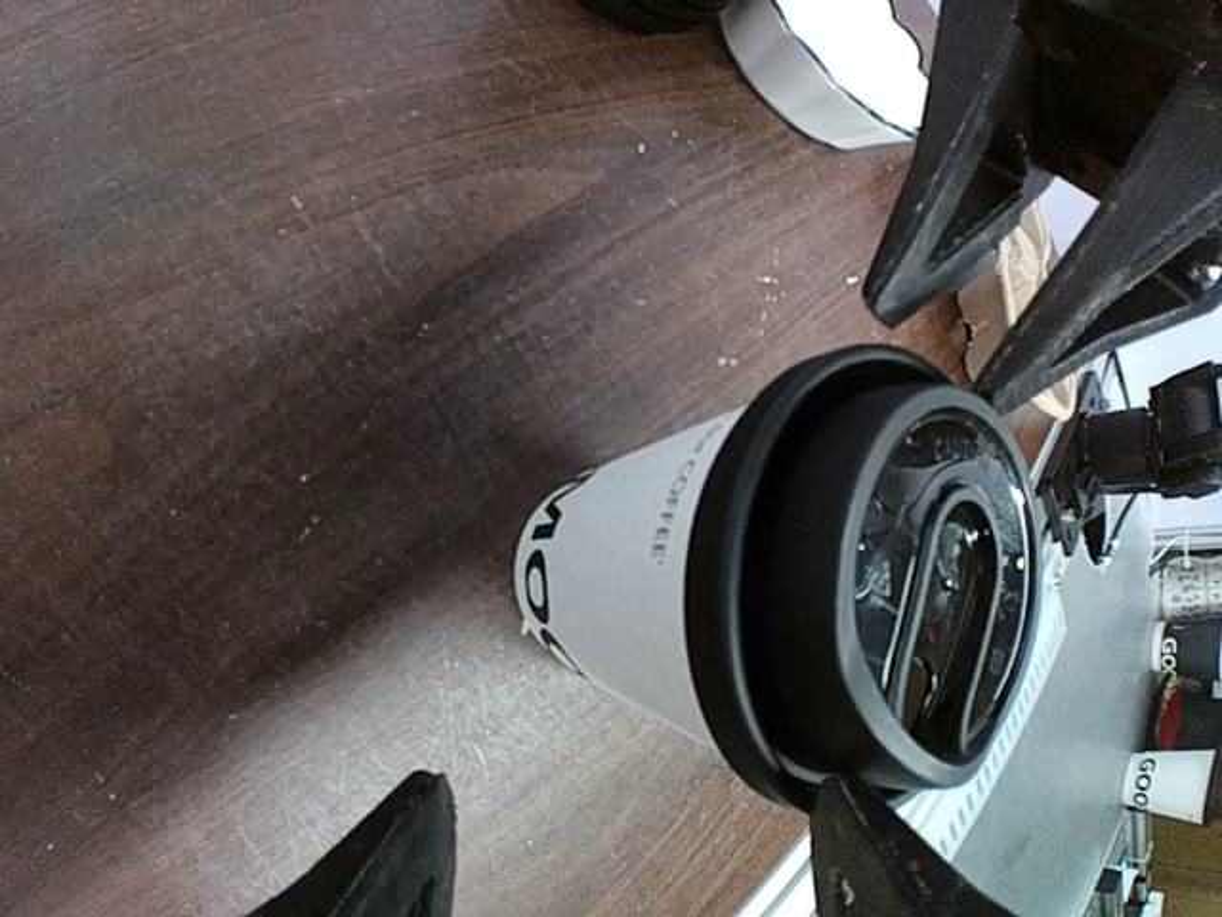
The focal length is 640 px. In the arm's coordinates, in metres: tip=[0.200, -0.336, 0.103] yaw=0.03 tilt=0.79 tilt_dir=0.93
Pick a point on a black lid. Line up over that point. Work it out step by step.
Black lid: at (867, 478)
Spot straight below the gripper: (460, 706)
Offset right in the image ≈ 0.021 m
Offset up in the image ≈ 0.051 m
Image right, in the arm's axes = (cos(yaw), sin(yaw)) = (cos(0.03), sin(0.03)) = (1.000, 0.030)
Image up, in the arm's axes = (-sin(yaw), cos(yaw)) = (-0.030, 1.000)
Move = offset right · image right + offset up · image up = 0.021 · (1.000, 0.030) + 0.051 · (-0.030, 1.000) = (0.019, 0.052) m
Target = tip + move = (0.200, -0.336) + (0.019, 0.052) = (0.219, -0.284) m
Length of the move = √(0.019² + 0.052²) = 0.055 m
Already lined up (within 0.02 m)? 0.055 ≥ 0.02, so no
